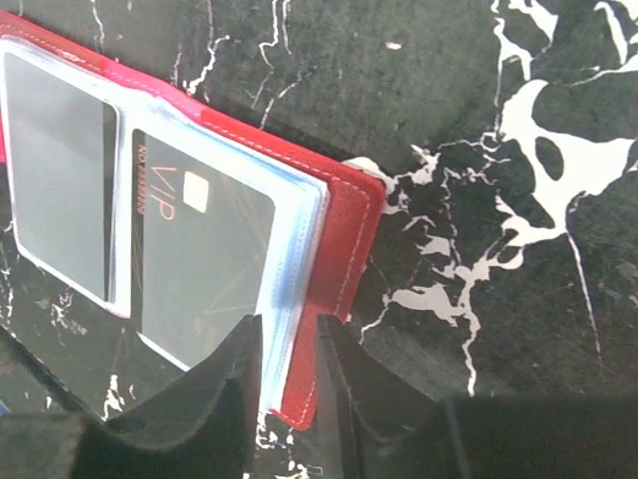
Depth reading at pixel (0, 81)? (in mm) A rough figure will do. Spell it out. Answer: One hundred ninety-one millimetres.
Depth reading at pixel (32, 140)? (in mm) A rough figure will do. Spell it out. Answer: One hundred ninety-four millimetres.
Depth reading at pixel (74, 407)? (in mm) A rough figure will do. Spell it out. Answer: Two hundred ninety-eight millimetres.
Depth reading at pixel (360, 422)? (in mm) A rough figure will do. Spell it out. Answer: Seventy millimetres.
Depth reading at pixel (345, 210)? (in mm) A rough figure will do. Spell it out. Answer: One hundred forty-six millimetres.
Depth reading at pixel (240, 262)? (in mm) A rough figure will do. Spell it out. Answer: One hundred sixty-three millimetres.
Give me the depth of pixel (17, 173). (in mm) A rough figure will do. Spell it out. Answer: Two hundred eight millimetres.
